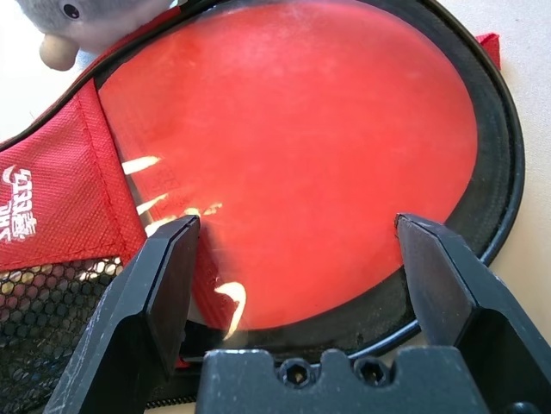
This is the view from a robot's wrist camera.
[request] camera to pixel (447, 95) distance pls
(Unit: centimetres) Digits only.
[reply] 14.4
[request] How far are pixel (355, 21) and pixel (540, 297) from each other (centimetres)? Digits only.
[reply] 13.9
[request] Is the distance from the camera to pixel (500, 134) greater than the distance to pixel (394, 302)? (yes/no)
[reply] Yes
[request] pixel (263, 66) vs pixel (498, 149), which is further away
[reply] pixel (263, 66)
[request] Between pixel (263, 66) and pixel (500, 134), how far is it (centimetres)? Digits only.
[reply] 10.3
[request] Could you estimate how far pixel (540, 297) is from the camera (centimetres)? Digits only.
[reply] 12.0
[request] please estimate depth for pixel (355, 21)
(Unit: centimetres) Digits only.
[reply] 16.1
